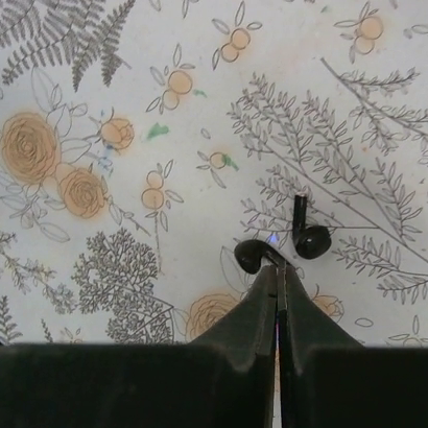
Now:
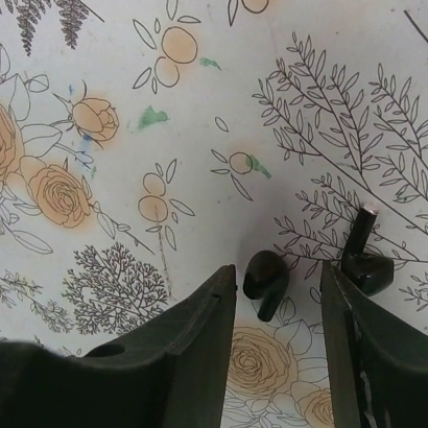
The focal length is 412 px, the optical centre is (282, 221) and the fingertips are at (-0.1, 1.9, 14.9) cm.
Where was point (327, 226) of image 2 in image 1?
[278, 204]
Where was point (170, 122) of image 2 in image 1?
[170, 133]
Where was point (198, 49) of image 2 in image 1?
[192, 84]
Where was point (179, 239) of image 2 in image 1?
[170, 222]
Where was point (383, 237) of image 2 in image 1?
[318, 210]
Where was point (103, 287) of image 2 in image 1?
[106, 268]
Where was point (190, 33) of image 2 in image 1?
[188, 75]
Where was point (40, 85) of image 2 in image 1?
[80, 111]
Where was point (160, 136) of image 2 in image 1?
[162, 143]
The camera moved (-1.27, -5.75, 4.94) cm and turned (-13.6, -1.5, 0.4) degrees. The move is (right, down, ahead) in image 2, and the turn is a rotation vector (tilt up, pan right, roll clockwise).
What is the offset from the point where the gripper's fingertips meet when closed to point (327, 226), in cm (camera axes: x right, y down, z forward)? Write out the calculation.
Match in image 1: (278, 204)
Lens distortion: small
Corrected for the turn = (278, 204) rotated by (13.6, 1.5, -0.4) degrees = (288, 103)
Shift in y = 103 − 226 = -123 px
Pixels from centre = 103 − 221 = -118 px
Depth = (focal length × move down − pixels from centre × move ahead) ÷ shift = (412 × (-5.75) − (-118) × 4.94) ÷ (-123) = (-2369 − (-582.92)) ÷ (-123) = -1786.08 ÷ (-123) = 14.5 cm
Right of the camera = (x − centre x) × depth ÷ focal length = (327 − 282) × 14.5 ÷ 412 = 1.6 cm
Down from the camera = (y − centre y) × depth ÷ focal length = (226 − 221) × 14.5 ÷ 412 = 0.2 cm
Offset = (right, down, depth) − fingertips = (1.6, 0.2, 14.5) − (-0.1, 1.9, 14.9) = (1.7, -1.7, -0.4) cm
If I closed now, would that point be between the fingertips? maybe
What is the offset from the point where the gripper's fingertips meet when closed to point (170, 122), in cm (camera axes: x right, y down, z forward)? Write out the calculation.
Match in image 1: (170, 133)
Lens distortion: small
Corrected for the turn = (170, 133) rotated by (13.6, 1.5, -0.4) degrees = (172, 25)
Shift in y = 25 − 122 = -97 px
Pixels from centre = 25 − 221 = -196 px
Depth = (focal length × move down − pixels from centre × move ahead) ÷ shift = (412 × (-5.75) − (-196) × 4.94) ÷ (-97) = (-2369 − (-968.24)) ÷ (-97) = -1400.76 ÷ (-97) = 14.4 cm
Right of the camera = (x − centre x) × depth ÷ focal length = (170 − 282) × 14.4 ÷ 412 = -3.9 cm
Down from the camera = (y − centre y) × depth ÷ focal length = (122 − 221) × 14.4 ÷ 412 = -3.5 cm
Offset = (right, down, depth) − fingertips = (-3.9, -3.5, 14.4) − (-0.1, 1.9, 14.9) = (-3.8, -5.4, -0.5) cm
If I closed now, would that point be between the fingertips? no
